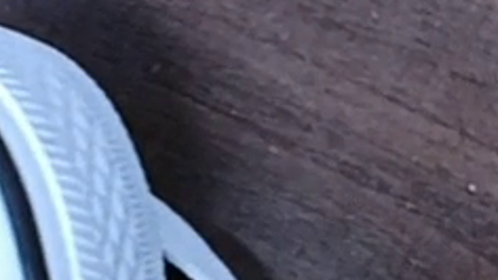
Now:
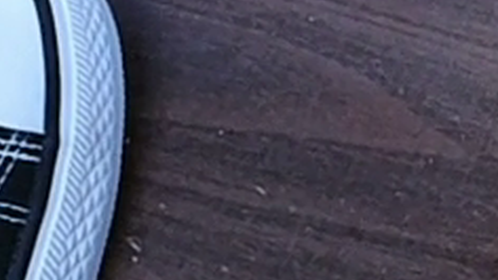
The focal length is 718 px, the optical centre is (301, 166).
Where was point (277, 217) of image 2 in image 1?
out of view
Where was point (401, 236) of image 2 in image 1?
out of view
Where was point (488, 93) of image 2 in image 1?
out of view
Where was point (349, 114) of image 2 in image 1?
out of view
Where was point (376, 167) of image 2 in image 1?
out of view
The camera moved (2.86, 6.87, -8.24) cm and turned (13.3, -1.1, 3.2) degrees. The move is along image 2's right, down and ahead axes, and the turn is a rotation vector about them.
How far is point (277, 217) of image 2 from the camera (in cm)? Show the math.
Same point in image 1: out of view, so can't triangulate
Depth by eye ≈ 17.5 cm
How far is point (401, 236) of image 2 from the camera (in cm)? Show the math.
Same point in image 1: out of view, so can't triangulate
Depth by eye ≈ 16.7 cm
